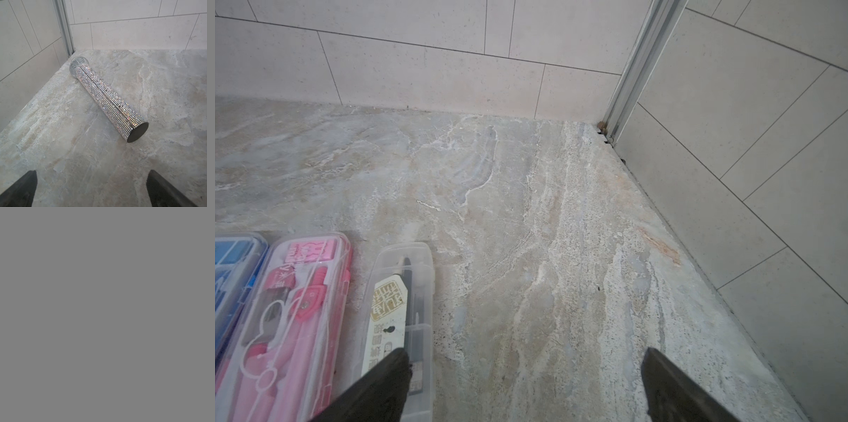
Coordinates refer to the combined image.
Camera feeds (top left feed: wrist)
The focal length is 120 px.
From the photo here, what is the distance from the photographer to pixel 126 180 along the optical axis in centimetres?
13.7

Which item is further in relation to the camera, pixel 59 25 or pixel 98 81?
pixel 59 25

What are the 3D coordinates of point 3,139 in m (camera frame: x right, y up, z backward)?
(-0.178, -0.060, -0.186)

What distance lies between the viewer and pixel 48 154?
0.163 metres

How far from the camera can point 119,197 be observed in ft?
0.415

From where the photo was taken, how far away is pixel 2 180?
0.140 meters

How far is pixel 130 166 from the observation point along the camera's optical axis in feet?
0.483

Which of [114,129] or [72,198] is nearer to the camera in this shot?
[72,198]

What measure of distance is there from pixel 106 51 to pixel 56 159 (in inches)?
13.11

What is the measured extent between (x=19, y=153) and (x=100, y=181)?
0.433ft

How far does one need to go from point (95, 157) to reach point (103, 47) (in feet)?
1.249

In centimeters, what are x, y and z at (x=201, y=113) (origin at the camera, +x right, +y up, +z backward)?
(15.1, -1.5, -19.5)

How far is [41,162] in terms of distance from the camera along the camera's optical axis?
155 mm

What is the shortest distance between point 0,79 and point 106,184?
28.9cm

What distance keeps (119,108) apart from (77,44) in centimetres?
37.5

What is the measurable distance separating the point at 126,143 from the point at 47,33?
37.6 cm

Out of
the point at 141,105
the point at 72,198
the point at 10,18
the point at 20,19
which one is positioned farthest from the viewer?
the point at 20,19

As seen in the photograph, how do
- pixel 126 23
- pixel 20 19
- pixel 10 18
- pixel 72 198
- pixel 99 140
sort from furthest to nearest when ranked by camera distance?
1. pixel 126 23
2. pixel 20 19
3. pixel 10 18
4. pixel 99 140
5. pixel 72 198

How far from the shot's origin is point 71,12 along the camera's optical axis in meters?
0.388

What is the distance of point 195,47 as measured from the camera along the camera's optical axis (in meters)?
0.363

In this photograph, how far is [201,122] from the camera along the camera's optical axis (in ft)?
0.605

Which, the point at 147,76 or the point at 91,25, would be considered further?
the point at 91,25

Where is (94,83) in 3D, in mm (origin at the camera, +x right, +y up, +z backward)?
(-18, 34, -221)
